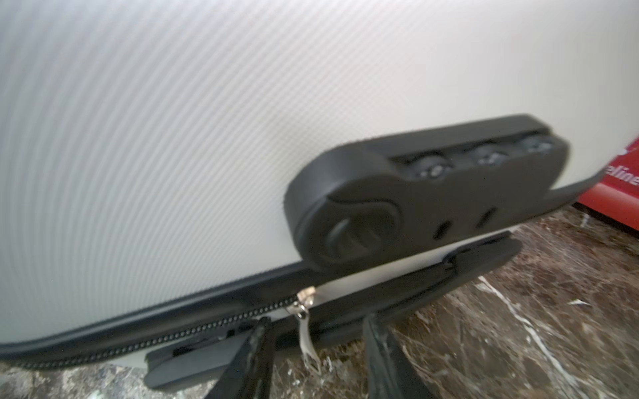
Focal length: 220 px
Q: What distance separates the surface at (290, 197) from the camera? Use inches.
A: 2.2in.
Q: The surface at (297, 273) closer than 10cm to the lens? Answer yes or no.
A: Yes.
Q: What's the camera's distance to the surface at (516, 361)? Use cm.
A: 16.4cm.
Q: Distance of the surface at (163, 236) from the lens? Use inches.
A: 2.1in.
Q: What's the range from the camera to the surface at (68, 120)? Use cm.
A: 3.8cm.
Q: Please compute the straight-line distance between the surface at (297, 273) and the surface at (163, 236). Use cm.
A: 3.9cm.
